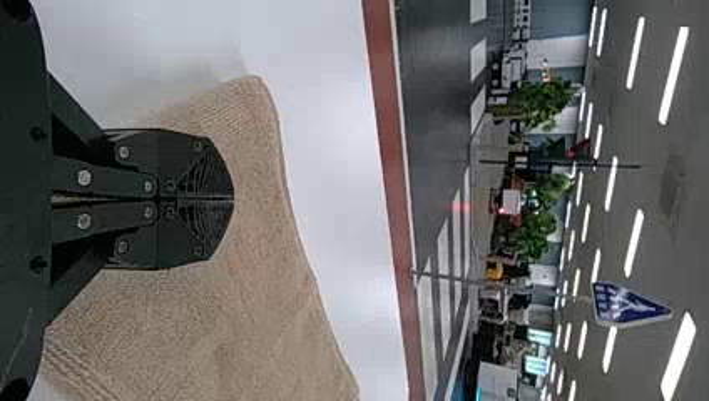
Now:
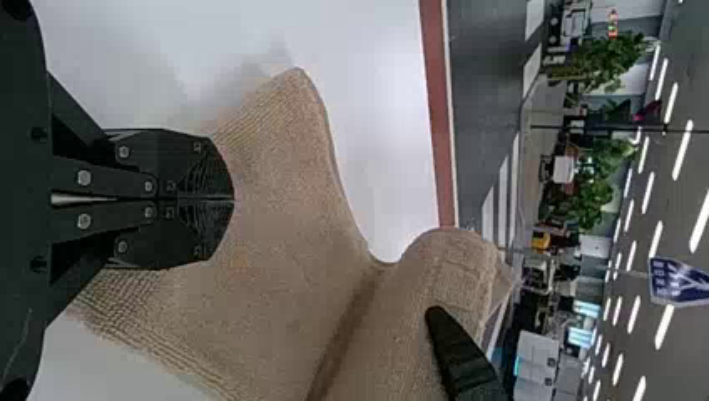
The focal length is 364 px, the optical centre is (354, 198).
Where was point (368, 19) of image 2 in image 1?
[313, 32]
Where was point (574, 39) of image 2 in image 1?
[513, 82]
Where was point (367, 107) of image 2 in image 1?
[312, 120]
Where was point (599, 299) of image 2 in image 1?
[550, 327]
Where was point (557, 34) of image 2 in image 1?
[499, 77]
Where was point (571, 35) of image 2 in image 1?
[510, 79]
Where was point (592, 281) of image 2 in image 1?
[543, 309]
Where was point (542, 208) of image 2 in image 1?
[494, 239]
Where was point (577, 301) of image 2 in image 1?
[531, 329]
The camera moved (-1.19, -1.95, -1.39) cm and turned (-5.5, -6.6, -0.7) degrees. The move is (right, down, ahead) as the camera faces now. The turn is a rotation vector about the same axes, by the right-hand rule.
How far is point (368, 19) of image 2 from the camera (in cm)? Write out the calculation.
Match in image 1: (313, 32)
Lens distortion: small
Corrected for the turn = (313, 32) rotated by (5.5, 6.6, 0.7) degrees = (356, -11)
Shift in y = -11 - 19 = -30 px
Pixels from centre = -11 - 198 = -209 px
Depth = (focal length · move down - pixels from centre · move ahead) / shift = (364 · (-1.95) - (-209) · (-1.39)) / (-30) = (-709.8 - 290.51) / (-30) = -1000.31 / (-30) = 33.3 cm
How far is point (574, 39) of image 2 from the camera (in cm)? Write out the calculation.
Match in image 1: (513, 82)
Lens distortion: small
Corrected for the turn = (513, 82) rotated by (5.5, 6.6, 0.7) degrees = (575, 36)
Shift in y = 36 - 39 = -3 px, too small to triangulate
Depth by eye ≈ 730.8 cm
